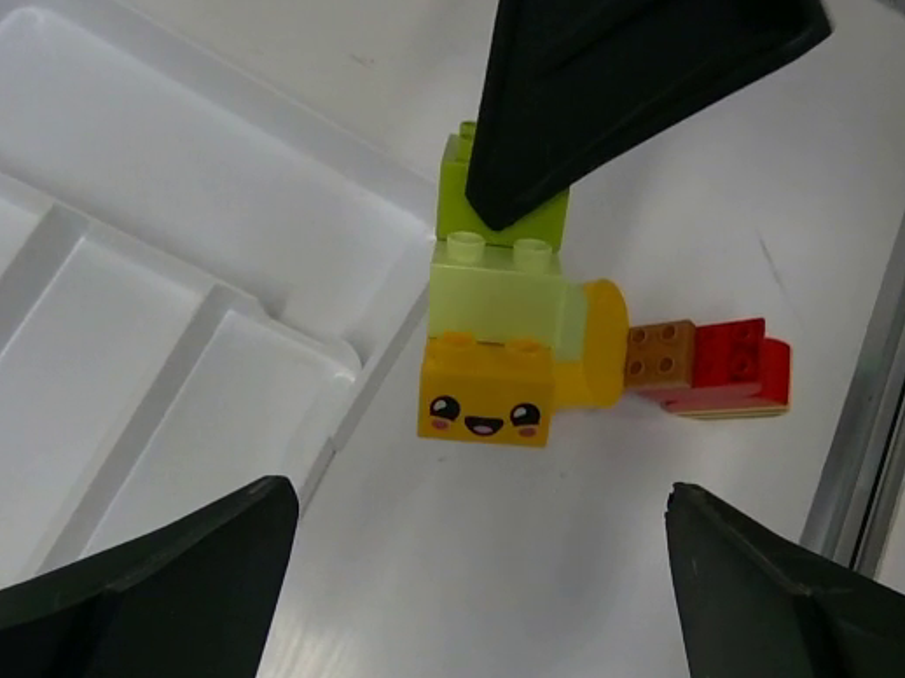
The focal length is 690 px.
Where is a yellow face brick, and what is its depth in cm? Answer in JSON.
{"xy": [486, 394], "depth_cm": 15.2}
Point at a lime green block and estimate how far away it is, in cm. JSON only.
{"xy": [497, 294], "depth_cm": 15.6}
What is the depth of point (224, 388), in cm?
33.4
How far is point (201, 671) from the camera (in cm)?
10.7
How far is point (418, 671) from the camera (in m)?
0.325
